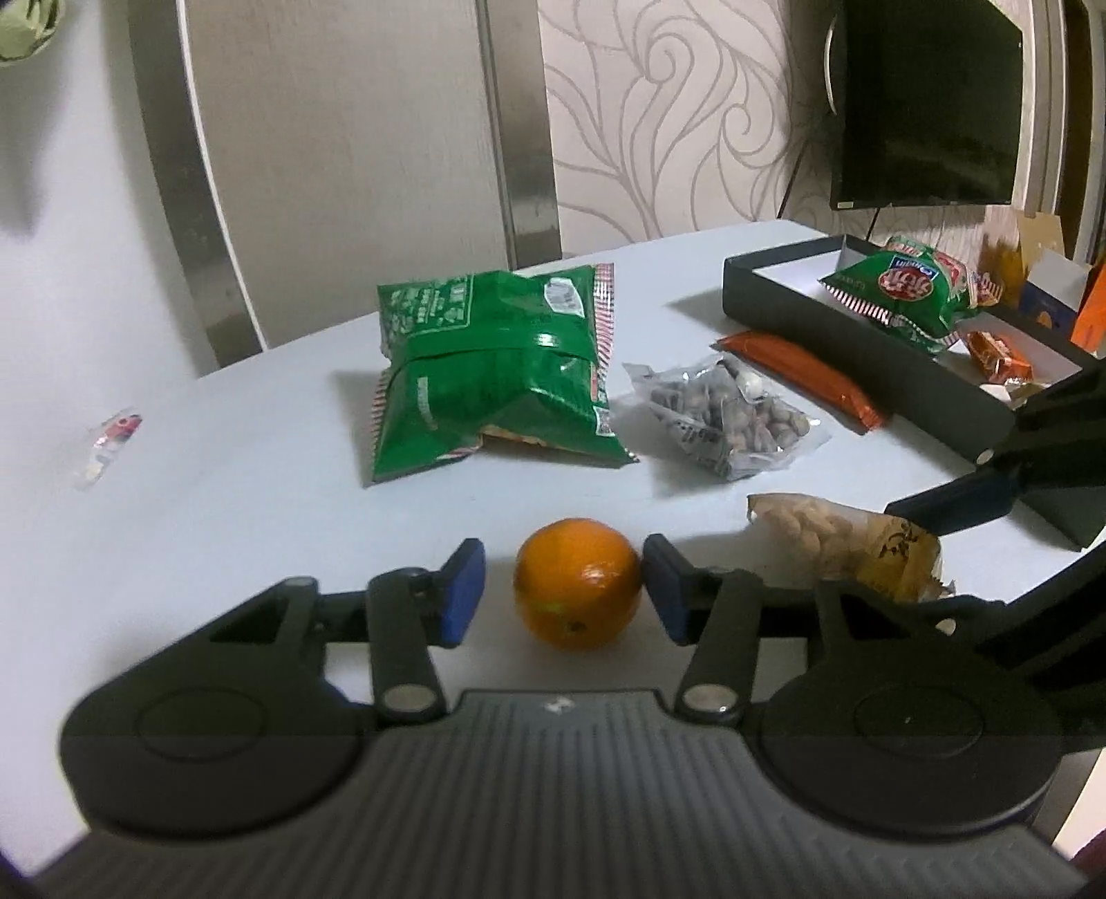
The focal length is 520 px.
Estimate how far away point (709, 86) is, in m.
0.546
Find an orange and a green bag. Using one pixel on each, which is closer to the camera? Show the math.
Orange: pixel (578, 572), depth ≈ 13.3 cm
Green bag: pixel (501, 354), depth ≈ 21.8 cm
Comparison: 13.3 < 21.8
Answer: orange
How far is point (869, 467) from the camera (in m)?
0.222
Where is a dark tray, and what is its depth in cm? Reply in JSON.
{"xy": [904, 382], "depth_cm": 23.8}
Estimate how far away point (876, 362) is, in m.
0.251
